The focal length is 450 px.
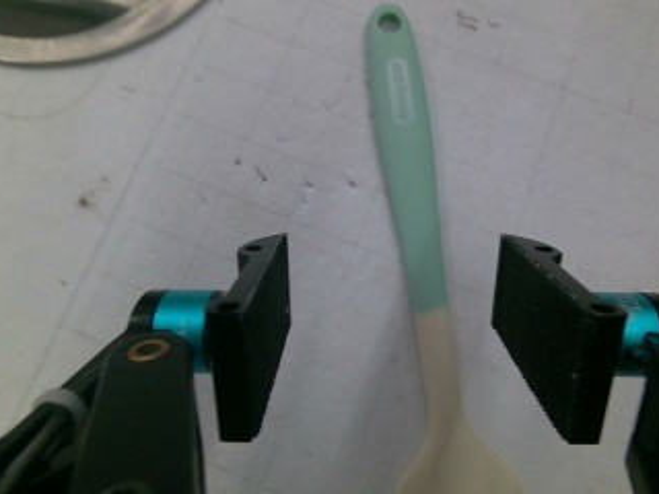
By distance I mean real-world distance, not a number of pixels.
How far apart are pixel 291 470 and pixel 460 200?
101mm

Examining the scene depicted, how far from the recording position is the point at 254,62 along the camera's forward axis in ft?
0.522

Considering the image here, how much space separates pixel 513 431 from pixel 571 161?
9.1 centimetres

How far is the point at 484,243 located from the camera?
14.5 centimetres

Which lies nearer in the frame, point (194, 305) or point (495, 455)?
point (194, 305)

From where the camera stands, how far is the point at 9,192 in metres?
0.155

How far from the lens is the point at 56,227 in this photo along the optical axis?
0.152 metres

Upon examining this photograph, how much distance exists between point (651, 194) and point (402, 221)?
8.6 cm

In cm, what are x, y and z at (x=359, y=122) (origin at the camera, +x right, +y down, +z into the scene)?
(1.0, -4.3, 15.4)

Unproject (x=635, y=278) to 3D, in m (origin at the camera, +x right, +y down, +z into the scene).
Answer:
(0.100, 0.010, 0.141)

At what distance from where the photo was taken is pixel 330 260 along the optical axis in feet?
0.481

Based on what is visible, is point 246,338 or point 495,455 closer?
point 246,338

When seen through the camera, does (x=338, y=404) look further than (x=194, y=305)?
Yes

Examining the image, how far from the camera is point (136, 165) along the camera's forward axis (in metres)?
0.154

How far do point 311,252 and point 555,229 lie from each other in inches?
3.19

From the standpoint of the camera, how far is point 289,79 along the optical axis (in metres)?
0.158

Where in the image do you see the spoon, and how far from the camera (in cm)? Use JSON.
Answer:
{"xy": [417, 221], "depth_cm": 14.4}

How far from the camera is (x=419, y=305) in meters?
0.141
